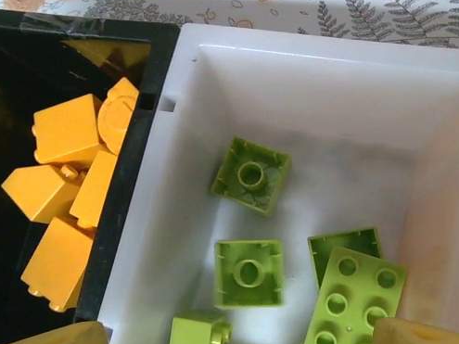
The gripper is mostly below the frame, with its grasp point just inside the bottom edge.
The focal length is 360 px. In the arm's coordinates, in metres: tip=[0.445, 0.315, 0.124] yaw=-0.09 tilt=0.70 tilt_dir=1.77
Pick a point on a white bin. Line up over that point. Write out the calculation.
White bin: pixel (325, 79)
Spot straight below the gripper: (282, 308)
Error right in the image ≈ 0.028 m
Error up in the image ≈ 0.089 m
Image right, in the arm's axes = (cos(yaw), sin(yaw)) = (cos(-0.09), sin(-0.09)) = (0.996, -0.090)
Image up, in the arm's axes = (-sin(yaw), cos(yaw)) = (0.090, 0.996)
Move = error right · image right + error up · image up = 0.028 · (0.996, -0.090) + 0.089 · (0.090, 0.996) = (0.036, 0.086) m
New position = tip + move = (0.445, 0.315) + (0.036, 0.086) = (0.481, 0.401) m
Length of the move = √(0.036² + 0.086²) = 0.093 m
Lined up before the move (within 0.02 m)? 0.093 ≥ 0.02, so no
